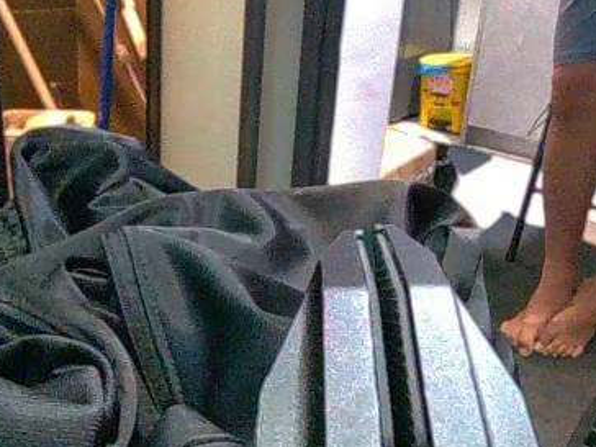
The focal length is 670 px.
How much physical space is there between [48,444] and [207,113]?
95.1 centimetres

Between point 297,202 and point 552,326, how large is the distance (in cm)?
103.8

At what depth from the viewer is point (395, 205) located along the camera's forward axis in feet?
0.983

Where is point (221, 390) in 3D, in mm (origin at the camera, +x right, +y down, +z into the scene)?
(-23, 50, 206)

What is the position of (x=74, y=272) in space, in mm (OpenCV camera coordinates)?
(-86, 19, 256)

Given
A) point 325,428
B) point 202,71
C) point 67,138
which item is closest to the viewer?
point 325,428

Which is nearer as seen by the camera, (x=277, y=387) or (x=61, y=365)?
(x=277, y=387)

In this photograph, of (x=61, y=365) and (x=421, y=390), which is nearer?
(x=421, y=390)

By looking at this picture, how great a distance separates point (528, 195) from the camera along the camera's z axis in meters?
1.524

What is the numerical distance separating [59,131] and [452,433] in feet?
1.038

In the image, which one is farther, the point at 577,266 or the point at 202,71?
the point at 577,266

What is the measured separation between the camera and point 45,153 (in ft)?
1.113

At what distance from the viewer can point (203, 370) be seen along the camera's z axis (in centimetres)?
20.9

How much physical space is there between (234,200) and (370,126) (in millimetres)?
961

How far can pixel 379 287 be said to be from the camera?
0.089 metres

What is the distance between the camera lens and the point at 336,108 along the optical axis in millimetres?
1129

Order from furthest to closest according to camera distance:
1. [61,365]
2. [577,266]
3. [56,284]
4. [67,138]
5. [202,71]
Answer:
1. [577,266]
2. [202,71]
3. [67,138]
4. [56,284]
5. [61,365]

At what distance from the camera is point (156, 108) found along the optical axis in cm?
118.3

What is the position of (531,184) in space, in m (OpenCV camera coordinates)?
(0.538, -0.091, 1.519)

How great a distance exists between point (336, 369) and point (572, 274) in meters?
1.297

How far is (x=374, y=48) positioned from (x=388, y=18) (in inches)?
2.56

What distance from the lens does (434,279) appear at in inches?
3.50

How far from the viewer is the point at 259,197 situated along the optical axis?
320 mm
